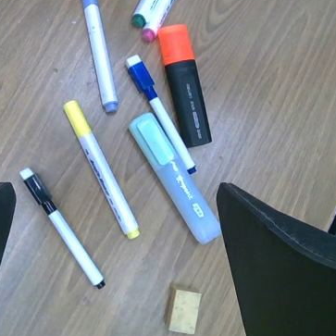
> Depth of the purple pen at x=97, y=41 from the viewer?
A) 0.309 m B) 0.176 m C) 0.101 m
A
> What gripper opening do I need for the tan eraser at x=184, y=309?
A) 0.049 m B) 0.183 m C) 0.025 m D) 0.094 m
C
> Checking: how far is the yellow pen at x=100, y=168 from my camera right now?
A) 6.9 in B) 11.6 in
B
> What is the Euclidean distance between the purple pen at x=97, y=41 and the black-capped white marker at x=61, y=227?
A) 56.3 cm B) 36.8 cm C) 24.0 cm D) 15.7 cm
D
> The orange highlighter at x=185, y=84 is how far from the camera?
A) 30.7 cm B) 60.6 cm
A
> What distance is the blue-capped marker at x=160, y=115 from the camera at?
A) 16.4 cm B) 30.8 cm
B
